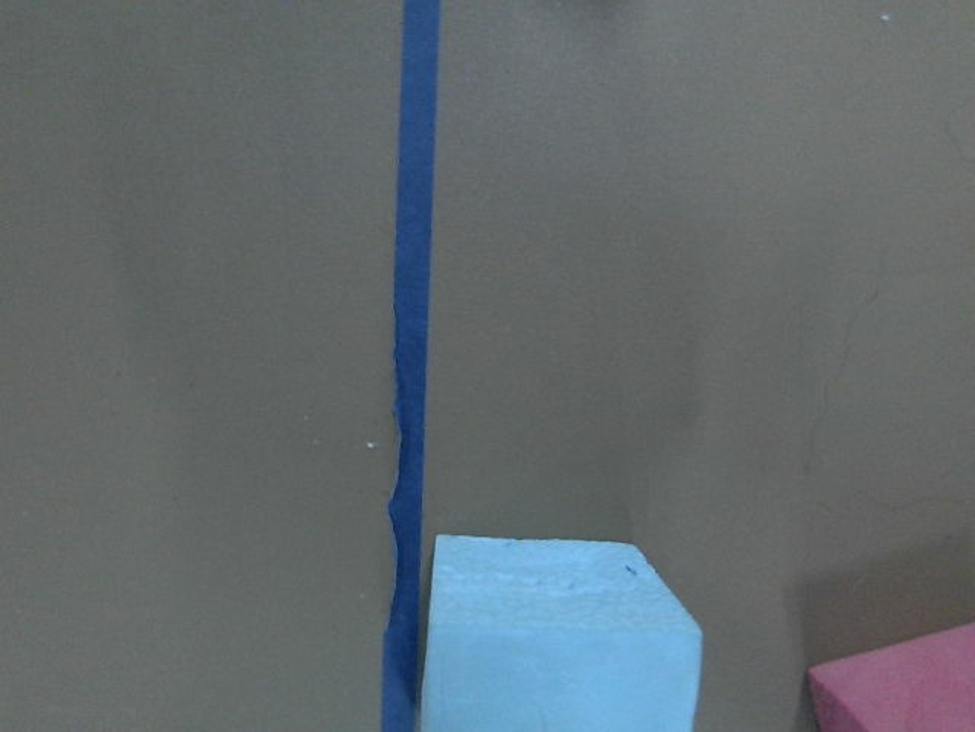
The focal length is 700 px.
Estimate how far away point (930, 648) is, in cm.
21.1
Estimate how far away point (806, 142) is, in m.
0.201
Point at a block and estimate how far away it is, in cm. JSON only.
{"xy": [556, 633], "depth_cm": 14.6}
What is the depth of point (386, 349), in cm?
19.9
